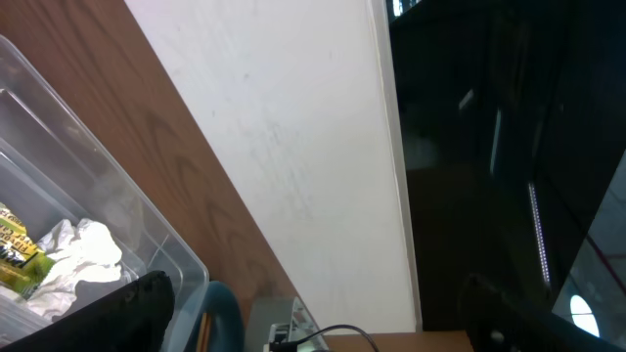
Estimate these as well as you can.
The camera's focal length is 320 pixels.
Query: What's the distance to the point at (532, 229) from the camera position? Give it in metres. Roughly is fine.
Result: Relative to the camera, the point at (532, 229) sits at a depth of 0.80 m.
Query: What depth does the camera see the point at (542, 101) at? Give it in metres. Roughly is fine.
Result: Looking through the camera, the point at (542, 101) is about 0.58 m away.
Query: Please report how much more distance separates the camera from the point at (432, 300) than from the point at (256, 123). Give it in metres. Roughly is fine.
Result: Compared with the point at (256, 123), the point at (432, 300) is farther from the lens by 0.42 m.
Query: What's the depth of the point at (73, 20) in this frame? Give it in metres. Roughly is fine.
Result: The camera is separated from the point at (73, 20) by 0.40 m.
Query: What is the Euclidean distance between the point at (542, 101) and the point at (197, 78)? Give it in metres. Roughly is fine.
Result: Taking depth into account, the point at (542, 101) and the point at (197, 78) are 0.63 m apart.
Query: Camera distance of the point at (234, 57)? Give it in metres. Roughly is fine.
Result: The z-distance from the camera to the point at (234, 57) is 0.54 m.
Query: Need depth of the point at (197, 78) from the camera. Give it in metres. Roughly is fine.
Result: From the viewpoint of this photo, the point at (197, 78) is 0.56 m away.
